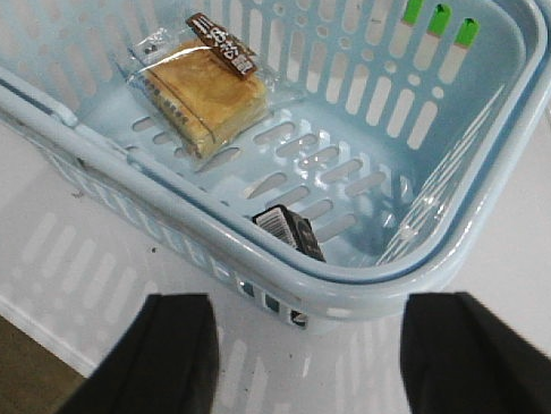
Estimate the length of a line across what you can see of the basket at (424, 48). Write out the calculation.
Actual size ≈ 23.7 cm
Opposite edges: (13, 127), (533, 127)
Size in the image = 533 - 13 = 520 px
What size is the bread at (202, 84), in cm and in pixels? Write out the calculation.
Actual size ≈ 7.9 cm
Opposite edges: (177, 50), (238, 133)
Size in the image = √((238 - 177)² + (133 - 50)²) = 103 px
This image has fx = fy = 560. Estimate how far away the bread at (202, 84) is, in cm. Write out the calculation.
Distance = focal length · actual size / size in the image = 560 · 7.9 / 103 = 43.0 cm
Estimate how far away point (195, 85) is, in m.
0.42
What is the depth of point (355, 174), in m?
0.45
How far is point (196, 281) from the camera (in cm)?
40.5
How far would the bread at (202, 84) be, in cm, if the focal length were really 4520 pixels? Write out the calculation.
Distance = focal length · actual size / size in the image = 4520 · 7.9 / 103 = 346.7 cm
